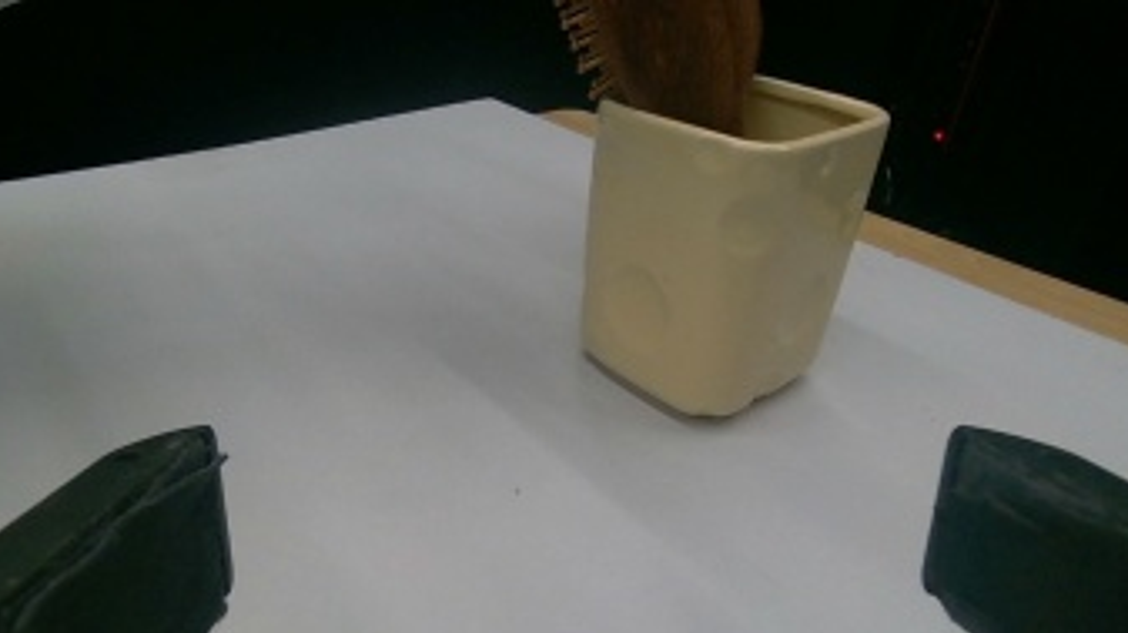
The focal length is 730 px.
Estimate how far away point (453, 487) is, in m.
0.255
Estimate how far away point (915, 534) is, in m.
0.240
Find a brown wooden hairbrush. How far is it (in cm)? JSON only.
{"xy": [664, 51], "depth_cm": 24.7}
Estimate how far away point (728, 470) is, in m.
0.264
